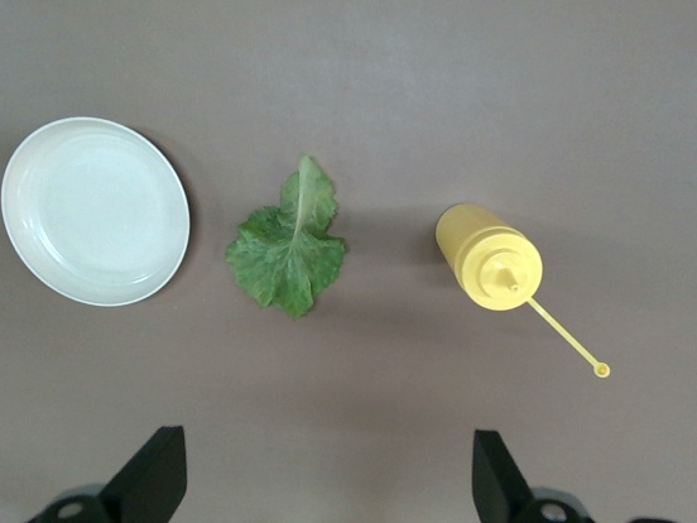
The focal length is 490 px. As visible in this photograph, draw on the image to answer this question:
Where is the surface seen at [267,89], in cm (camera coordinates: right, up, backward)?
(-8.2, 17.5, -49.9)

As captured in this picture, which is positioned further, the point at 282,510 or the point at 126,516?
the point at 282,510

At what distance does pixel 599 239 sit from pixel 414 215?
20.0 cm

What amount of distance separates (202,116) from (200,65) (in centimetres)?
5.0

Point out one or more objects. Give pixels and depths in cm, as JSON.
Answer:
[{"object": "white plate", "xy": [97, 212], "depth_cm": 53.5}, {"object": "yellow bottle", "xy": [490, 257], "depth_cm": 35.7}, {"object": "lettuce", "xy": [287, 244], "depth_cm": 51.5}]

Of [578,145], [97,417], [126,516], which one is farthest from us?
[97,417]

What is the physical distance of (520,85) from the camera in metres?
0.48

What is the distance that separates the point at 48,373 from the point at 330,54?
49.1 cm

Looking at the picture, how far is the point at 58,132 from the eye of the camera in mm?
504

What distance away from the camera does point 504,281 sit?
358 mm

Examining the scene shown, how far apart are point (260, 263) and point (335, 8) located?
267 mm

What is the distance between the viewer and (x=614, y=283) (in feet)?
1.72

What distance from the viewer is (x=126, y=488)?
4.60 inches

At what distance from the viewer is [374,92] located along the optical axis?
49.4 centimetres

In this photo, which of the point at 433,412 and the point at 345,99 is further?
the point at 433,412

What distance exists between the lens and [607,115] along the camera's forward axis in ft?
1.59

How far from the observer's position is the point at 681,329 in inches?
20.91

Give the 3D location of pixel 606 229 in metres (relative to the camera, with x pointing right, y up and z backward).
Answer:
(0.276, 0.034, -0.510)
